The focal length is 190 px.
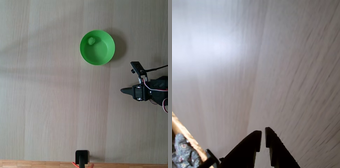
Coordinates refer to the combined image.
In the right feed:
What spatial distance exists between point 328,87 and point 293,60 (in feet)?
0.18

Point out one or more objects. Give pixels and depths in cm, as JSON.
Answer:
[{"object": "pale wood bench", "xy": [298, 70], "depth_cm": 23.5}]

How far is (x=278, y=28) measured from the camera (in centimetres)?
23.5

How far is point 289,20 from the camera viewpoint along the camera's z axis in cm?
21.7

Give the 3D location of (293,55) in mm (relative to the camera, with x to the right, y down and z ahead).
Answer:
(47, -36, 232)

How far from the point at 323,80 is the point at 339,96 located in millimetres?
25

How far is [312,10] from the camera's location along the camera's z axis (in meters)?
0.19

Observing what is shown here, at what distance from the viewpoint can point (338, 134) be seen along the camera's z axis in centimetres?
22.4

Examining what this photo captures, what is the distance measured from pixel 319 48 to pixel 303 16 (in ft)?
0.13

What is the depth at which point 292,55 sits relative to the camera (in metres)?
0.23

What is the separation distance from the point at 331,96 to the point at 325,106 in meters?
0.02

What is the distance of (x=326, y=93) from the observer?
21.5 cm

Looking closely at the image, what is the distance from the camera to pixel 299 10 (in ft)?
0.66

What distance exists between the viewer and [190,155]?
8.045ft

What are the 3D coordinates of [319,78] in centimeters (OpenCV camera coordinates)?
(7.4, -0.7, 21.4)
